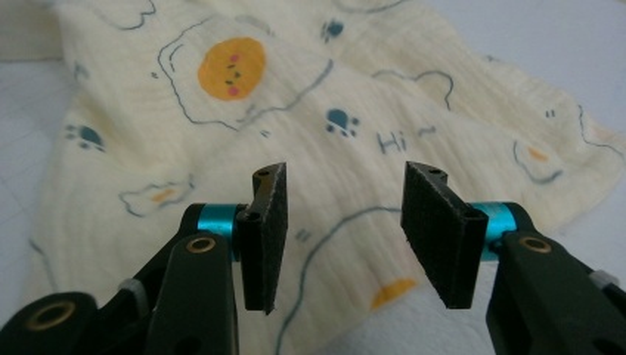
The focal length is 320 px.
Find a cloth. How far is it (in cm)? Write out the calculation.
Location: (203, 99)
Edge pixels: (47, 176), (619, 176)
Size in the image = 619 − 47 = 572 px
Real size ≈ 26.9 cm
Depth = focal length × real size ÷ size in the image = 320 × 26.9 ÷ 572 = 15.0 cm
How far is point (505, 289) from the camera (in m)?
0.067
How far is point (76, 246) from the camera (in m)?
0.122
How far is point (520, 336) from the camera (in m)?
0.061
